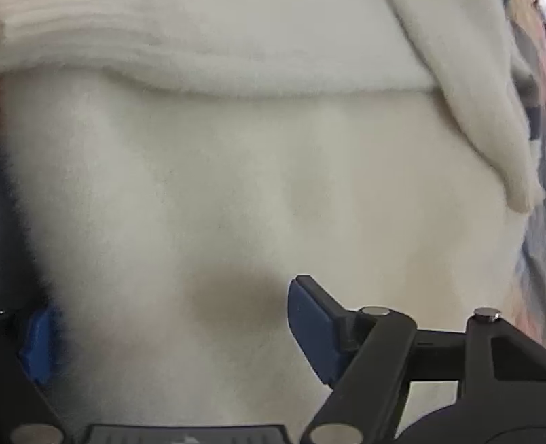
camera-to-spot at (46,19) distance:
11.2 cm
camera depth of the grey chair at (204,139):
grey chair not found
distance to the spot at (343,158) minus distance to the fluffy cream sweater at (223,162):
5.6 cm
